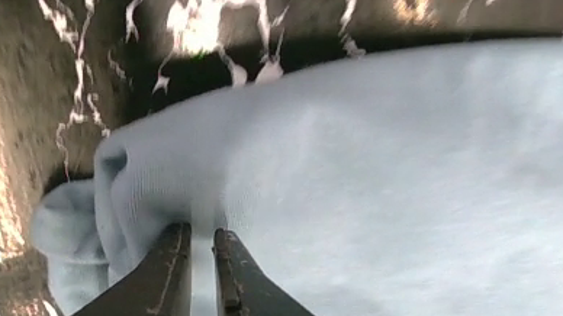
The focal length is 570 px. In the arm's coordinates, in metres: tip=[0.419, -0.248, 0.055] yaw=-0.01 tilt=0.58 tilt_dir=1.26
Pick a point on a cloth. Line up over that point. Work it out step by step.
Cloth: at (466, 190)
Where the gripper would land: (197, 232)
Error right in the picture ≈ 0.084 m
Error up in the picture ≈ 0.006 m
Picture right, in the arm's axes = (cos(yaw), sin(yaw)) = (cos(-0.01), sin(-0.01)) = (1.000, -0.010)
Picture up, in the arm's axes = (-sin(yaw), cos(yaw)) = (0.010, 1.000)
Move = error right × picture right + error up × picture up = 0.084 × (1.000, -0.010) + 0.006 × (0.010, 1.000) = (0.084, 0.005) m
Goal = tip + move = (0.419, -0.248) + (0.084, 0.005) = (0.503, -0.243) m
Distance to move = √(0.084² + 0.005²) = 0.084 m
Lined up before the move (within 0.02 m)? 0.084 ≥ 0.02, so no
